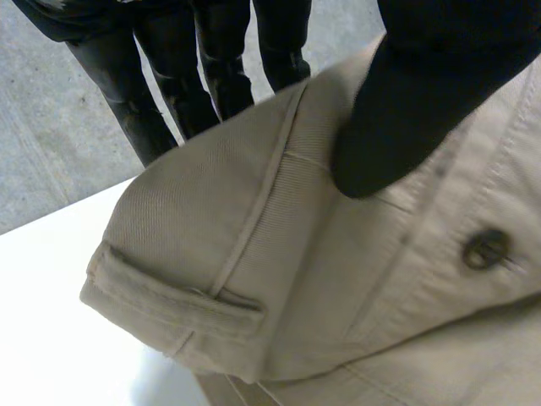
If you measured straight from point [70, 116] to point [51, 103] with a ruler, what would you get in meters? 0.030
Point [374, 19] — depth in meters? 0.963
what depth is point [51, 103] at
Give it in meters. 0.525
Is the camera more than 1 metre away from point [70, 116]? no
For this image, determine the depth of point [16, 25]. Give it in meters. 0.482
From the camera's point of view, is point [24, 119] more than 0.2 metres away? yes
